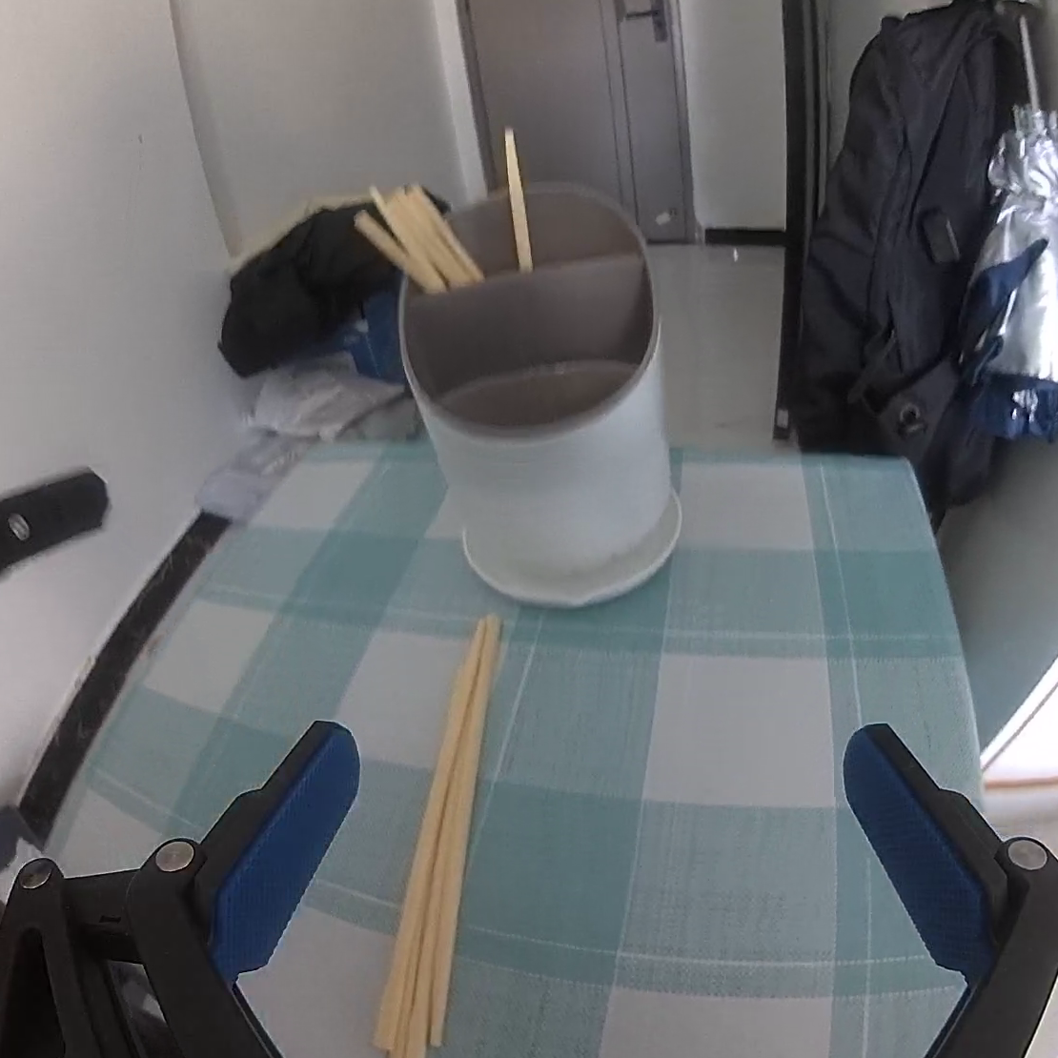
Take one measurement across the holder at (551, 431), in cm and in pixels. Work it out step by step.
Real span ≈ 9.5 cm
Opposite edges: (423, 414), (660, 372)
Span in pixels = sqrt((660 - 423)^2 + (414 - 372)^2) = 241 px
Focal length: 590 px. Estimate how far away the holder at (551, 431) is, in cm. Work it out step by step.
Distance from the camera = focal length * real span / span in pixels = 590 * 9.5 / 241 = 23.3 cm
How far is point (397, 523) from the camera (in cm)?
34.7
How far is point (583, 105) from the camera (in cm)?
179.3
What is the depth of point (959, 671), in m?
0.230
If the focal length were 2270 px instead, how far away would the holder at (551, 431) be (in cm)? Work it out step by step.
Distance from the camera = focal length * real span / span in pixels = 2270 * 9.5 / 241 = 89.5 cm
